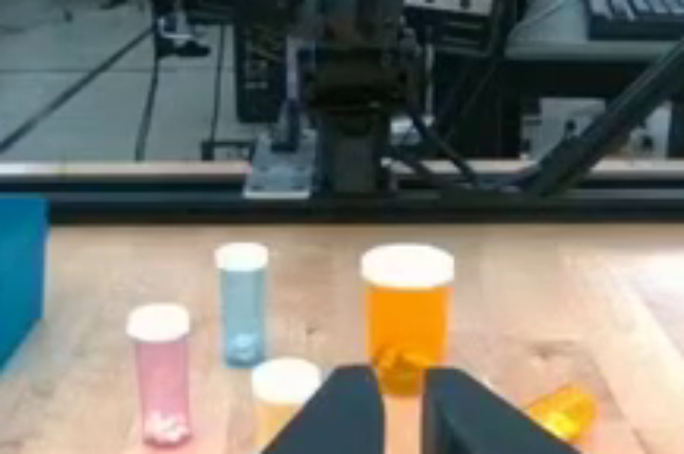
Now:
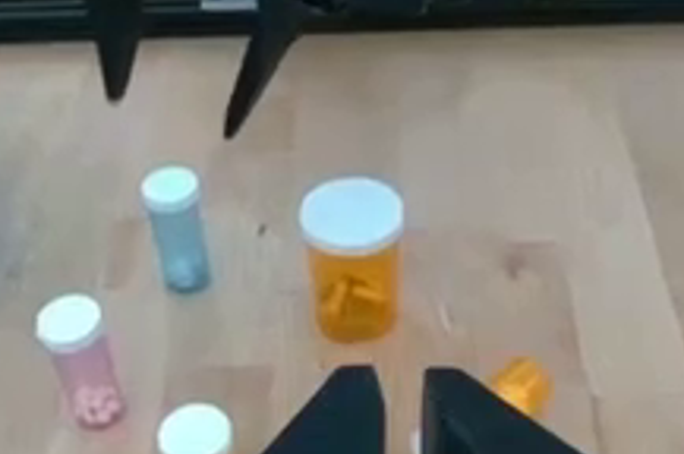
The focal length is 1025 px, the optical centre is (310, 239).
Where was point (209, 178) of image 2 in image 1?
[258, 301]
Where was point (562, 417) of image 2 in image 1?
[609, 442]
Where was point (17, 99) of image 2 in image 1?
[74, 254]
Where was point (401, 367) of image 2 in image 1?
hidden
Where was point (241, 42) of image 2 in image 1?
[277, 228]
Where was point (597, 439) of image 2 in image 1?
out of view
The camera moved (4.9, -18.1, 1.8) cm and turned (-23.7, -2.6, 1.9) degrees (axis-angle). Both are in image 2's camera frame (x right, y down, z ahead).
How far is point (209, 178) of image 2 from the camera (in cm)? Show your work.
Same point in image 1: (258, 301)
Lens distortion: small
With the camera's turn undone = (258, 301) rotated by (23.7, 2.6, -1.9) degrees = (298, -138)
Shift in y = -138 - 178 = -316 px
Pixels from centre = -138 - 239 = -377 px
Depth = (focal length * move down - pixels from centre * move ahead) / shift = (1025 * (-18.1) - (-377) * 1.8) / (-316) = (-18552.5 - (-678.6)) / (-316) = -17873.9 / (-316) = 56.6 cm
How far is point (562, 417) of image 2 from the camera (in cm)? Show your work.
Same point in image 1: (609, 442)
Lens distortion: small
With the camera's turn undone = (609, 442) rotated by (23.7, 2.6, -1.9) degrees = (663, 0)
Shift in y = 0 - 417 = -417 px
Pixels from centre = 0 - 239 = -239 px
Depth = (focal length * move down - pixels from centre * move ahead) / shift = (1025 * (-18.1) - (-239) * 1.8) / (-417) = (-18552.5 - (-430.2)) / (-417) = -18122.3 / (-417) = 43.5 cm
